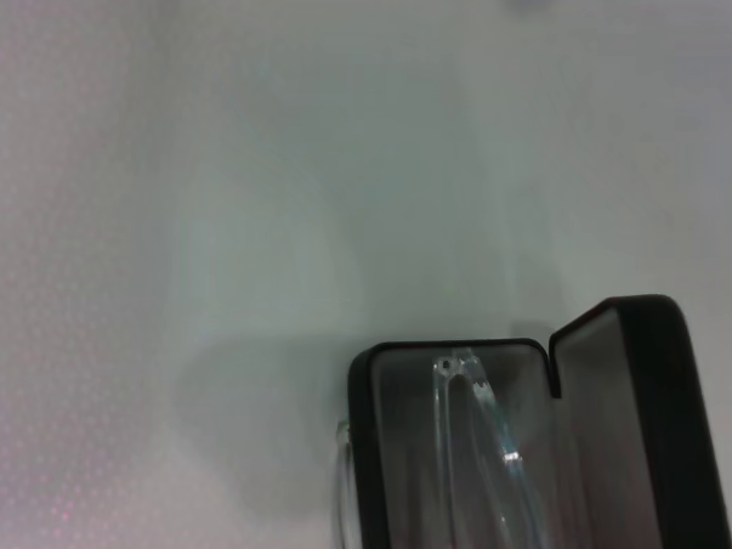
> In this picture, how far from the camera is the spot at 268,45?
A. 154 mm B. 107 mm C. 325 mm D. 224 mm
D
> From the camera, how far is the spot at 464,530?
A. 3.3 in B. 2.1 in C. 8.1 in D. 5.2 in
C
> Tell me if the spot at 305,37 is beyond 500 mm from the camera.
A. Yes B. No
B
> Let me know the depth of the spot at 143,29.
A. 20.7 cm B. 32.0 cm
A
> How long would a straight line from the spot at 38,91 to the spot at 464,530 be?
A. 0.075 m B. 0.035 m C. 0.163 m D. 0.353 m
C
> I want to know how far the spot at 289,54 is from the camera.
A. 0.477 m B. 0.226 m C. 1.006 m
B
